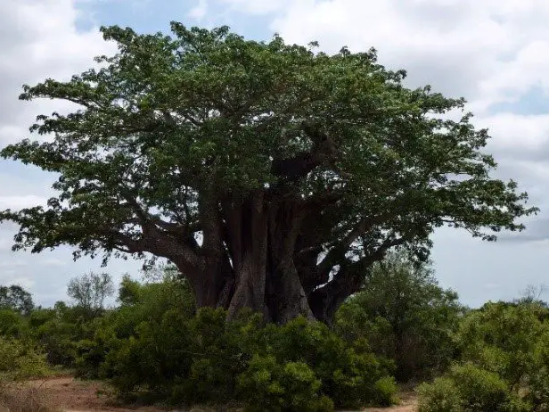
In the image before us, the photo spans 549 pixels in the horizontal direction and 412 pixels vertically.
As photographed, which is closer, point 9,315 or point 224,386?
point 224,386

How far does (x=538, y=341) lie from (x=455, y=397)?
1.88 m

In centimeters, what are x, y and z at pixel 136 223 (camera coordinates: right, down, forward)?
(-358, 45, 1903)

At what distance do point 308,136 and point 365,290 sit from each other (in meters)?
5.70

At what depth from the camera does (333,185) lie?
2035 centimetres

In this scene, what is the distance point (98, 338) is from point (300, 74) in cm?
1020

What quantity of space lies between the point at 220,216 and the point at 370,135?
5.05 meters

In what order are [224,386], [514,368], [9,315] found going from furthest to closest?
[9,315] → [224,386] → [514,368]

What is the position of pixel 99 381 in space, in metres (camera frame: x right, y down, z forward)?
(-5.23, 5.23, 21.81)

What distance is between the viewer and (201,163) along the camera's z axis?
16.4m

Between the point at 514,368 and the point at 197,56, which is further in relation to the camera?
the point at 197,56

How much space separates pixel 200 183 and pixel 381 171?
4451mm

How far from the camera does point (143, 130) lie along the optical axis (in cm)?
1835

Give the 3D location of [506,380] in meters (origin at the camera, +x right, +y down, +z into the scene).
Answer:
(3.87, 2.90, 12.30)

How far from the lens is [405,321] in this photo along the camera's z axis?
20.6 m

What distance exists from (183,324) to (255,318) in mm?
1596

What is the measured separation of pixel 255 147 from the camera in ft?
54.9

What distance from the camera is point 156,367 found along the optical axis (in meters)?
15.7

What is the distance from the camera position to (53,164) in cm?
1848

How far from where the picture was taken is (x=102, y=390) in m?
17.4

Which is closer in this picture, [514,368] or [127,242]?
[514,368]

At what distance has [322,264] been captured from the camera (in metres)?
21.9

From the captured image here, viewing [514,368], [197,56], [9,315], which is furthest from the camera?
[9,315]
